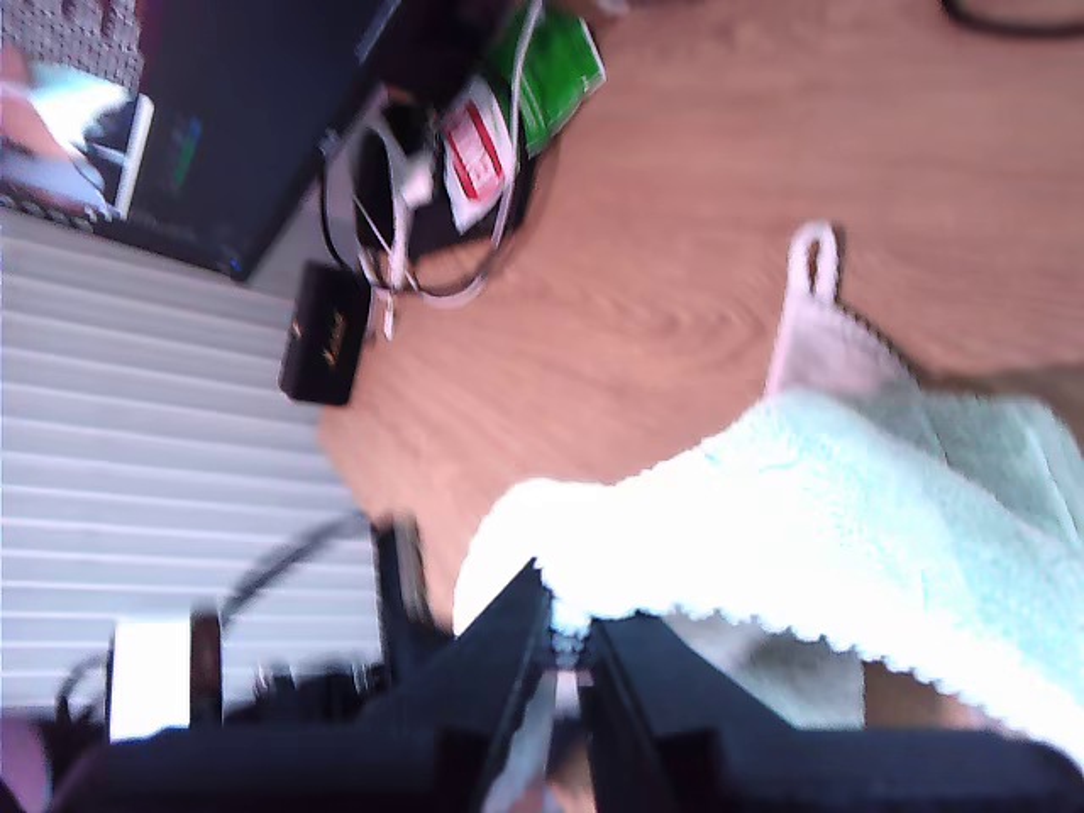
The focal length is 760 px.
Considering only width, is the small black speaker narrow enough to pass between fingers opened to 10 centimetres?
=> Yes
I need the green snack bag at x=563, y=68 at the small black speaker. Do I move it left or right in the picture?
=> Left
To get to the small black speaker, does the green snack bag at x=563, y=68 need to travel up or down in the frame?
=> Down
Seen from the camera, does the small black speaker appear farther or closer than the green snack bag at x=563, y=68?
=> Farther
